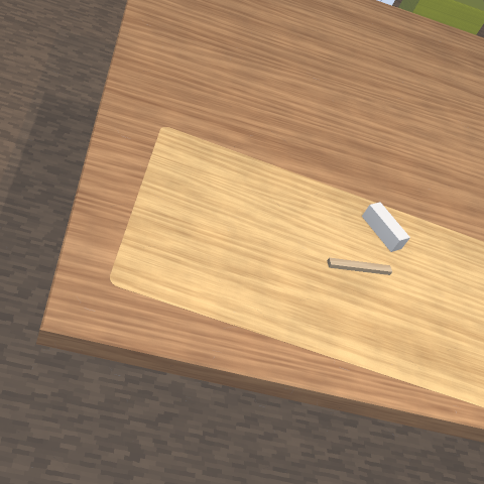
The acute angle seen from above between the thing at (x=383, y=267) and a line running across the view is 9 degrees.
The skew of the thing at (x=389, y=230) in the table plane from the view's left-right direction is 57 degrees.
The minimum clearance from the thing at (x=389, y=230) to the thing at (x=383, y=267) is 1.3 inches.
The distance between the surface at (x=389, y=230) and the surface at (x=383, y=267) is 2.3 inches.
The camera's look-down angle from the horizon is 43 degrees.
